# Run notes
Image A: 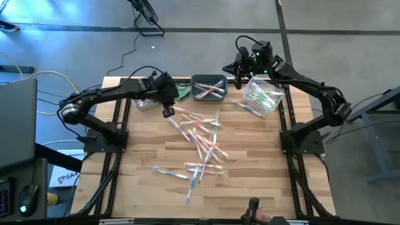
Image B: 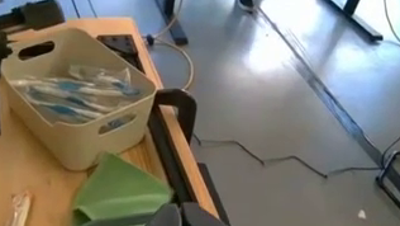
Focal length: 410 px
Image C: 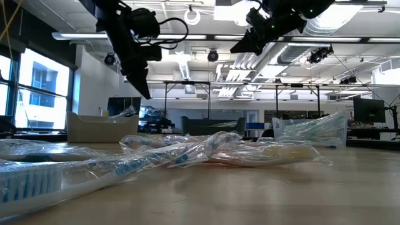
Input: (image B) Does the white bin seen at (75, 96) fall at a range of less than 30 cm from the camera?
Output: No
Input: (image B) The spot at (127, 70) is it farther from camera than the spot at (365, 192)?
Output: No
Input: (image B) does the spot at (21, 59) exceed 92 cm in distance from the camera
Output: No
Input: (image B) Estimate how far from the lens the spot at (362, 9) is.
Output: About 334.7 cm
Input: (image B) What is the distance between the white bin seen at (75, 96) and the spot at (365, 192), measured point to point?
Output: About 156.5 cm
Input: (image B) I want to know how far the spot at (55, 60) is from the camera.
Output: About 58.9 cm
